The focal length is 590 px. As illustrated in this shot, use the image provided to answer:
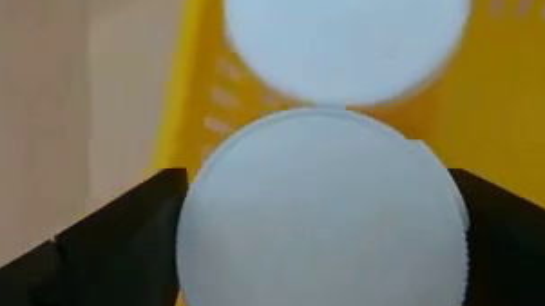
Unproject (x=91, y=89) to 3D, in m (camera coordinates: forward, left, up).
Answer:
(0.183, 0.057, 0.020)

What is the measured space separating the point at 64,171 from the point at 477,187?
5.02 inches

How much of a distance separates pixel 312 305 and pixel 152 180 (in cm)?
3.4

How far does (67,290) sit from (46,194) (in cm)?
12.4

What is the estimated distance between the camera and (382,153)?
0.281ft

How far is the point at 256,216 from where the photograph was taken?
0.284ft

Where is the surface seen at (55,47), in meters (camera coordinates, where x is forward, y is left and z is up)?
(0.189, 0.072, 0.035)

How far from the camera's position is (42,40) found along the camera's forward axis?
191mm

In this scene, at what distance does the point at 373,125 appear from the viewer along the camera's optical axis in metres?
0.09

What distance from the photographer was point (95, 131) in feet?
0.59

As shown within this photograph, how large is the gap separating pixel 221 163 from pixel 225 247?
0.01 meters

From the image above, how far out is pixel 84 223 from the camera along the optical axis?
82 mm

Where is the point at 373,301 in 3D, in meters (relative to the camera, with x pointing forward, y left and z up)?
(0.083, -0.014, -0.020)

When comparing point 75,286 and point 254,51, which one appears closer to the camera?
point 75,286

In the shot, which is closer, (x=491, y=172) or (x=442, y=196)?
(x=442, y=196)

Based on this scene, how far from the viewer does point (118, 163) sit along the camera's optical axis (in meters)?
0.18

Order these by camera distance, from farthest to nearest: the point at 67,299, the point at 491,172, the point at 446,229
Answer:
the point at 491,172 → the point at 446,229 → the point at 67,299

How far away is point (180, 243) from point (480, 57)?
0.11 m

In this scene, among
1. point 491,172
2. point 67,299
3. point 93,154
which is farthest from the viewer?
point 93,154

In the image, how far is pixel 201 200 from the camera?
88mm

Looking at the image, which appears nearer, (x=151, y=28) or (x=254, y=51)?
(x=254, y=51)

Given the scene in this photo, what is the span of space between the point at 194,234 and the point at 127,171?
3.69 inches

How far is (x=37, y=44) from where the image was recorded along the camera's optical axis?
0.19 meters
